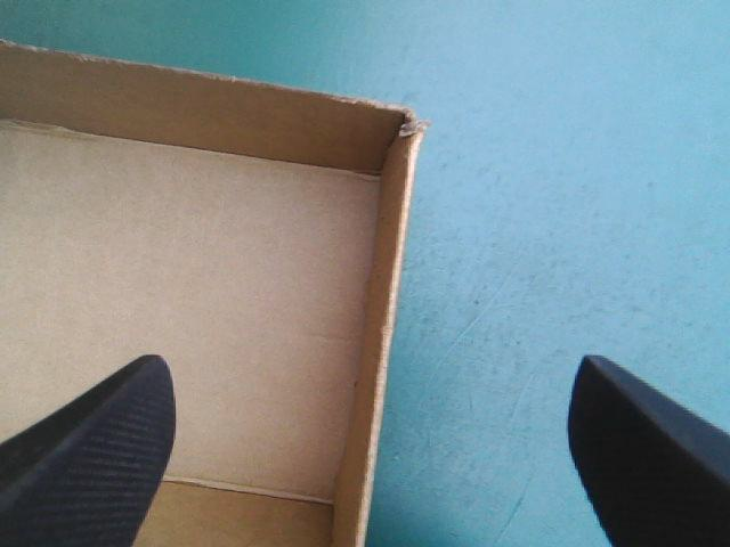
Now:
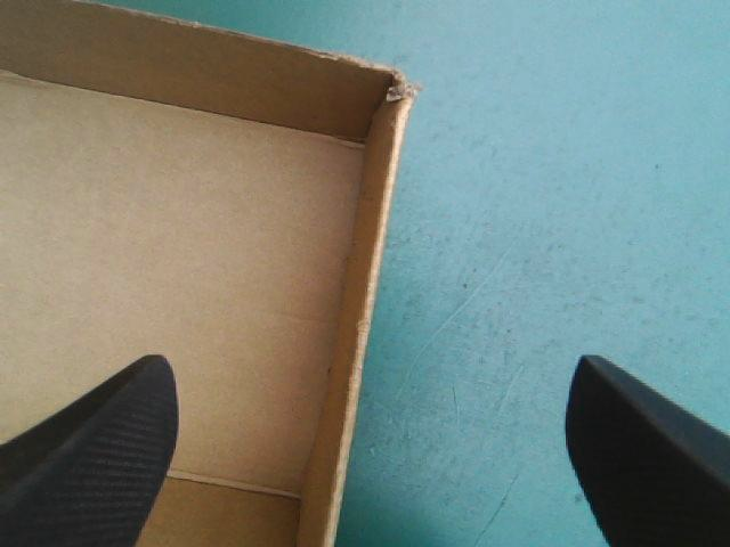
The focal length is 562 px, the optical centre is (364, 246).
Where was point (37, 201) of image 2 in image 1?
[89, 241]
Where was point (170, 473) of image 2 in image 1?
[213, 484]
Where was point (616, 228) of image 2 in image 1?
[615, 244]
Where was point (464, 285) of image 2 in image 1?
[476, 302]
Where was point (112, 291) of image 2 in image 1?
[158, 319]
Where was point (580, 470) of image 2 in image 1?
on the gripper
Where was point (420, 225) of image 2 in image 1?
[433, 248]
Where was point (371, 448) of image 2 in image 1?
[396, 454]
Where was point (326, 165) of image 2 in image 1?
[345, 198]
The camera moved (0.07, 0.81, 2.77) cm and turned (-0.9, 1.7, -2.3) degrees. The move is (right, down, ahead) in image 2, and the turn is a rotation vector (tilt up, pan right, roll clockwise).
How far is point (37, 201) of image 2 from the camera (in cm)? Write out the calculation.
Same point in image 1: (89, 241)
Lens distortion: small
With the camera's turn undone = (89, 241) rotated by (0.9, -1.7, 2.3) degrees = (69, 220)
Disparity in x = 69 - 37 = 32 px
Pixels from centre = 69 - 364 = -295 px
Depth = (focal length * move right - pixels from centre * move ahead) / disparity = (562 * 0.07 - (-295) * 2.77) / 32 = (39.34 - (-817.15)) / 32 = 856.49 / 32 = 26.8 cm
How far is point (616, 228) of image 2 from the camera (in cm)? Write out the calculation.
Same point in image 1: (615, 244)
Lens distortion: small
With the camera's turn undone = (615, 244) rotated by (0.9, -1.7, 2.3) degrees = (595, 245)
Disparity in x = 595 - 616 = -21 px
Pixels from centre = 595 - 364 = 231 px
Depth = (focal length * move right - pixels from centre * move ahead) / disparity = (562 * 0.07 - 231 * 2.77) / (-21) = (39.34 - 639.87) / (-21) = -600.53 / (-21) = 28.6 cm
